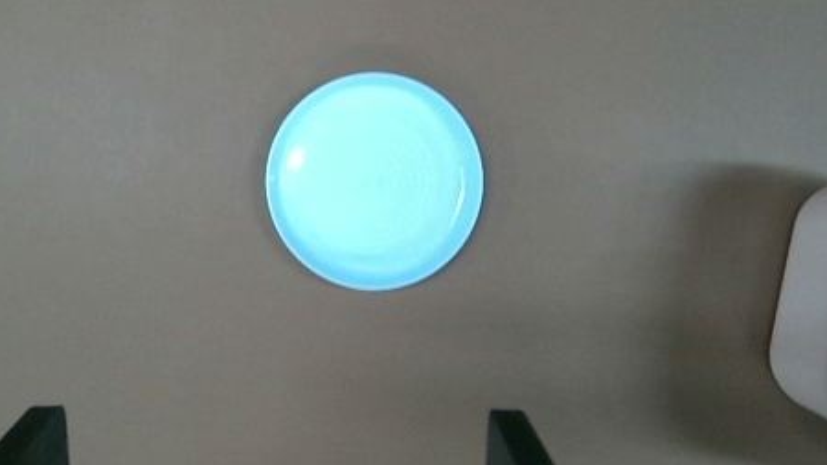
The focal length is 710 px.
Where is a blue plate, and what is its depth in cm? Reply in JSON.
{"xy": [375, 168], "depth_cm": 62.4}
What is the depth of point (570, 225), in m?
0.62
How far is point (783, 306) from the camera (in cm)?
59.5
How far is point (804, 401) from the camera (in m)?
0.57
